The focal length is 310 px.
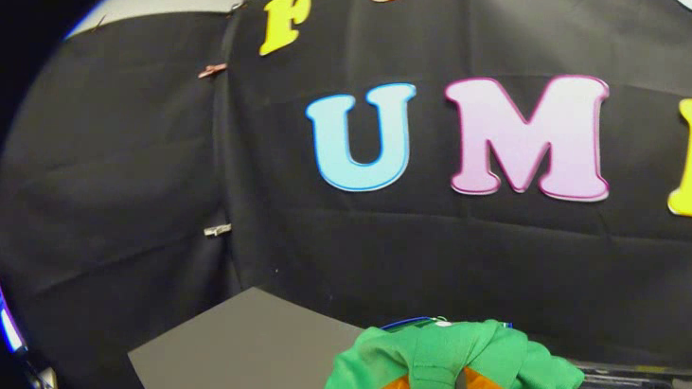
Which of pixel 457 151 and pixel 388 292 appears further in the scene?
pixel 388 292

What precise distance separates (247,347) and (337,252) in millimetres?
577

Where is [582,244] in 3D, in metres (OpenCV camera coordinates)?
(0.517, 0.113, 0.532)

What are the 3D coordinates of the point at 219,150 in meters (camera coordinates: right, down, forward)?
(-0.510, -0.213, 1.143)

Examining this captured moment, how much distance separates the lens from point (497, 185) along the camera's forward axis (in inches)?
25.02

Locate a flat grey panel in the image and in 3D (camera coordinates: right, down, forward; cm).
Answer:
(239, 369), at (-16.5, 24.8, 33.7)

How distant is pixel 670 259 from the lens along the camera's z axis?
393 mm

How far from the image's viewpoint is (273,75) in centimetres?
96.5

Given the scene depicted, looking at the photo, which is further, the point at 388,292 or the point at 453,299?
the point at 388,292

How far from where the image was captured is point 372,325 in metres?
0.942

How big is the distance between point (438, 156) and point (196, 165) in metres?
0.888

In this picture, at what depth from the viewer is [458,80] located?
0.646 metres

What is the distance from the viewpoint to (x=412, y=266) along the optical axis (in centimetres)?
80.3

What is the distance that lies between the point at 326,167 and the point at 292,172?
13.6cm

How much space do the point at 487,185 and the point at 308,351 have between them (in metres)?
0.543

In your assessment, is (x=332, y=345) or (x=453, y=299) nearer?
(x=332, y=345)

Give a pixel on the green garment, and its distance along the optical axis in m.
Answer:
[447, 364], 0.114 m

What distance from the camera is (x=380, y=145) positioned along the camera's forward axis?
78.8cm

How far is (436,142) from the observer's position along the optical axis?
2.304 feet
